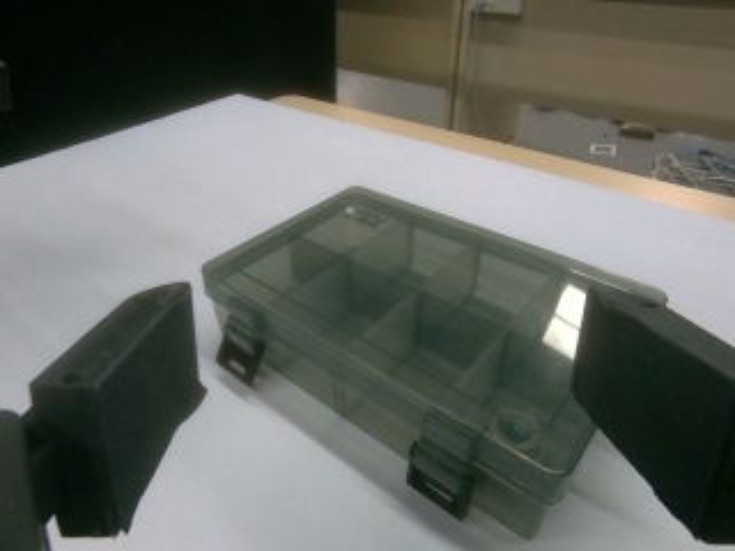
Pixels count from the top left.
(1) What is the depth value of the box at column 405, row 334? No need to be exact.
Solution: Maybe 10 inches.
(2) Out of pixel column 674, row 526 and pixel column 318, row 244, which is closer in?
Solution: Pixel column 674, row 526 is the nearer one.
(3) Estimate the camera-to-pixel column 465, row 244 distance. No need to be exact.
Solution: Approximately 12 inches.
